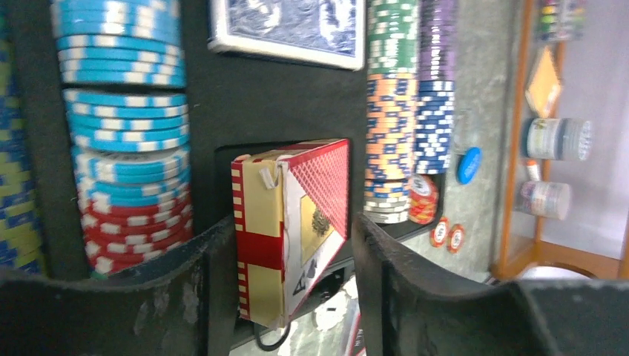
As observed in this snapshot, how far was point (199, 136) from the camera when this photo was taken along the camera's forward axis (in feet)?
0.46

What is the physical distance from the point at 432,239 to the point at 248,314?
1.001 ft

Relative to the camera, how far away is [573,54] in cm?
55.2

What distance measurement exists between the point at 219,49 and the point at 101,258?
95 mm

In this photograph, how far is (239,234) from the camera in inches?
4.97

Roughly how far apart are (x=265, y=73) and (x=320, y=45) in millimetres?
34

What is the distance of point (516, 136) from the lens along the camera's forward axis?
1.512 ft

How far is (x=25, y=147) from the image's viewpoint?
0.10 m

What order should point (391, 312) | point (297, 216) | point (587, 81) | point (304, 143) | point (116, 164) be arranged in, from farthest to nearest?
point (587, 81) > point (304, 143) > point (297, 216) > point (116, 164) > point (391, 312)

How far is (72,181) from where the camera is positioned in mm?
113

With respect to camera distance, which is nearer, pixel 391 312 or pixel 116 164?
pixel 391 312

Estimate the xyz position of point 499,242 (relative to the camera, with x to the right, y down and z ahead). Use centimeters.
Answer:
(31.5, 10.7, 53.9)

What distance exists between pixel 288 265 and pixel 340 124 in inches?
3.82

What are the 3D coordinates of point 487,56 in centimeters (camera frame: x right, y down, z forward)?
(22.8, -16.1, 41.5)

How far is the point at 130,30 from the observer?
4.04 inches

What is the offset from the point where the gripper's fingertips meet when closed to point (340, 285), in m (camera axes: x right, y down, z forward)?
(0.026, 0.062, 0.091)

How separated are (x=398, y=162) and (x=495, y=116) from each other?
13.07 inches

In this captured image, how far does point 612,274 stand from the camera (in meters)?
0.47

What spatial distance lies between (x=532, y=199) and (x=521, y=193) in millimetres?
17

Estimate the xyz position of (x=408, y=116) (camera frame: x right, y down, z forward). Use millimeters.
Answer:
(60, -41, 205)

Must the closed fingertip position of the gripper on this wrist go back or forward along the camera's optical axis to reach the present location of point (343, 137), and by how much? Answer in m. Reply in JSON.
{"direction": "forward", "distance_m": 0.046}

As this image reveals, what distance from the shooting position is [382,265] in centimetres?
9.0

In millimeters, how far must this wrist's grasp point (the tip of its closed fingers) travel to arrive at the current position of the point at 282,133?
46

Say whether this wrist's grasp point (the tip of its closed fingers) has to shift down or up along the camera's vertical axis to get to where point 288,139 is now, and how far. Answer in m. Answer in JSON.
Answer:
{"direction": "up", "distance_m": 0.039}

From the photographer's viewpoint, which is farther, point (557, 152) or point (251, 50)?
point (557, 152)

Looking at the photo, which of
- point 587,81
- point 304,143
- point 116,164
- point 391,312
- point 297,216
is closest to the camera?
point 391,312

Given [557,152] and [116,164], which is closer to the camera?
[116,164]
